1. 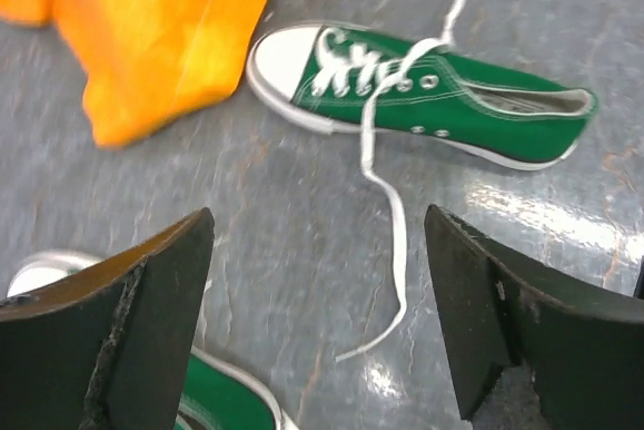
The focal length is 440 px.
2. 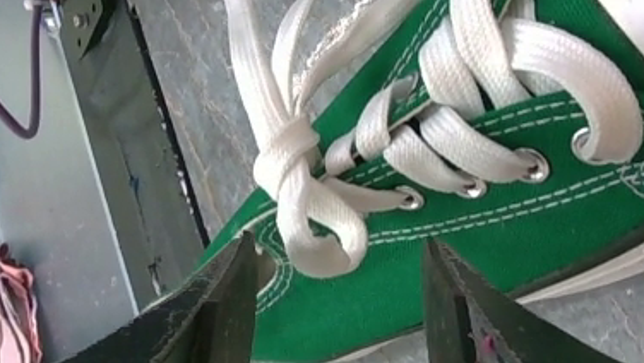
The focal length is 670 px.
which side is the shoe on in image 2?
Right.
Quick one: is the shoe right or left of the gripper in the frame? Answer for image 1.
Left.
